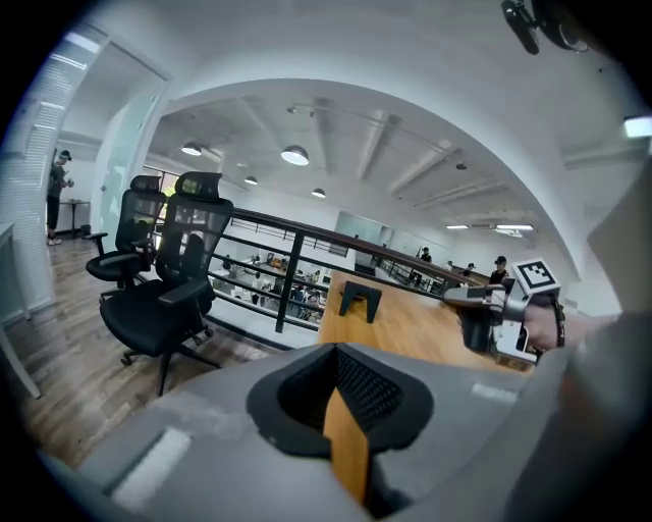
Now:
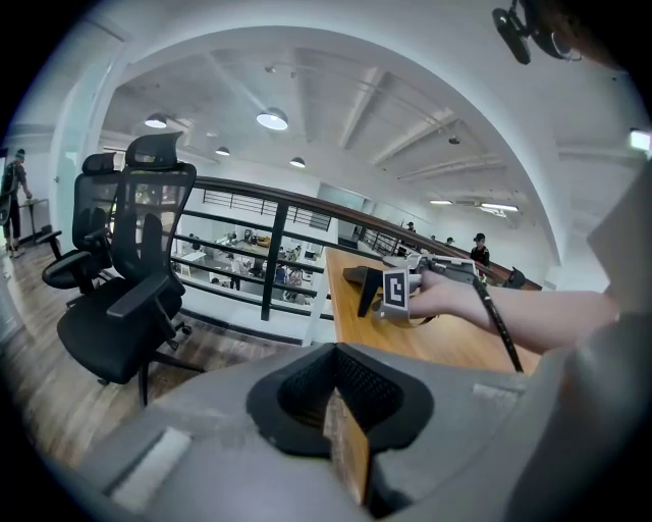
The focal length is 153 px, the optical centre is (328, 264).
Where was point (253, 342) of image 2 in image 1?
[266, 350]
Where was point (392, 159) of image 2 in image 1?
[407, 187]
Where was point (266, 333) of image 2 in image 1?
[278, 344]
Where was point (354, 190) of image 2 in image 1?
[371, 218]
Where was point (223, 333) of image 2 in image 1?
[240, 340]
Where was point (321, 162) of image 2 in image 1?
[340, 192]
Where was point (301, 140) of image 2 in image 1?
[321, 172]
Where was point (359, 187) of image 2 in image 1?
[376, 214]
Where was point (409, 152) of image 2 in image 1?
[422, 180]
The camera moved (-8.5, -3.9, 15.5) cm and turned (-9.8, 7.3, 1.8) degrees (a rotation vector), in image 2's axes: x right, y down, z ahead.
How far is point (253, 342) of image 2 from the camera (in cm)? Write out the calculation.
Same point in image 1: (266, 350)
Lens distortion: too large to triangulate
Depth ≈ 95.4 cm
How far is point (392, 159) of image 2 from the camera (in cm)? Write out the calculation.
Same point in image 1: (407, 187)
Lens distortion: too large to triangulate
Depth ≈ 464.8 cm
